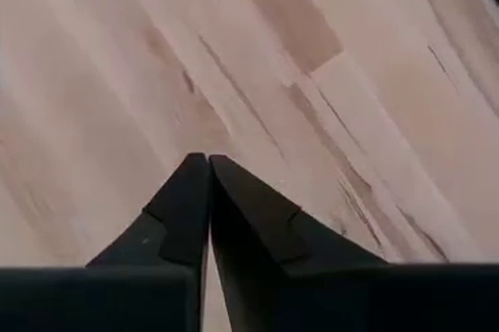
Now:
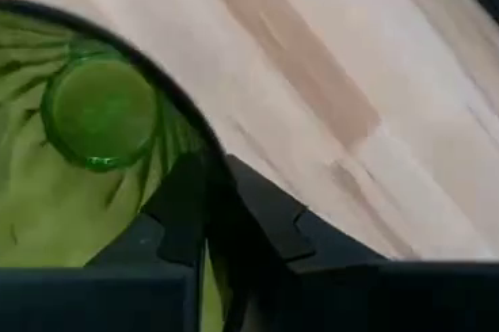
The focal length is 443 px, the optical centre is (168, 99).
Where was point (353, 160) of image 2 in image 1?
[310, 83]
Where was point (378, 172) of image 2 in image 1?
[334, 97]
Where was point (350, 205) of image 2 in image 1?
[303, 123]
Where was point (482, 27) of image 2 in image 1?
out of view
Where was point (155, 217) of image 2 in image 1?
on the gripper
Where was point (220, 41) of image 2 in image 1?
out of view
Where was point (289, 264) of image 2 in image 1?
on the gripper
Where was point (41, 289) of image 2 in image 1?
on the gripper
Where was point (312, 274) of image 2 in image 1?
on the gripper
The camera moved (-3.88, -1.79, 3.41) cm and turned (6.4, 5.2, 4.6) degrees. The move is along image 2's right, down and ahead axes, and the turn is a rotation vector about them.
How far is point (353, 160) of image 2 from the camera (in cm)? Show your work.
Match in image 1: (310, 83)
Lens distortion: small
Without the rotation = (310, 83) rotated by (-6.4, -5.2, -4.6) degrees = (267, 123)
Disparity in x = 267 - 353 = -86 px
Pixels from centre = 267 - 168 = 99 px
Depth = (focal length * move right - pixels from centre * move ahead) / disparity = (443 * (-3.88) - 99 * 3.41) / (-86) = (-1718.84 - 337.59) / (-86) = -2056.43 / (-86) = 23.9 cm
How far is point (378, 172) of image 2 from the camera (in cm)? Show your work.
Match in image 1: (334, 97)
Lens distortion: small
Without the rotation = (334, 97) rotated by (-6.4, -5.2, -4.6) degrees = (291, 135)
Disparity in x = 291 - 378 = -87 px
Pixels from centre = 291 - 168 = 123 px
Depth = (focal length * move right - pixels from centre * move ahead) / disparity = (443 * (-3.88) - 123 * 3.41) / (-87) = (-1718.84 - 419.43) / (-87) = -2138.27 / (-87) = 24.6 cm
